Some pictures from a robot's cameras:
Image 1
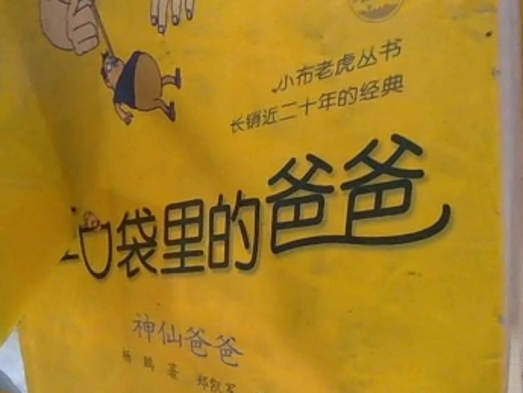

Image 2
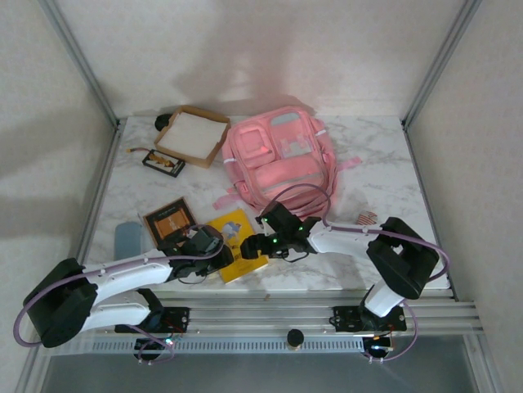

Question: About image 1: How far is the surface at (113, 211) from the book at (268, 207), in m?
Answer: 0.05 m

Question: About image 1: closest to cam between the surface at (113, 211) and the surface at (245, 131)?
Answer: the surface at (245, 131)

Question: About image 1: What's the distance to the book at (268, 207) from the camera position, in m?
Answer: 0.11 m

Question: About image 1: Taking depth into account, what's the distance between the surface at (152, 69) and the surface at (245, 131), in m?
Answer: 0.03 m

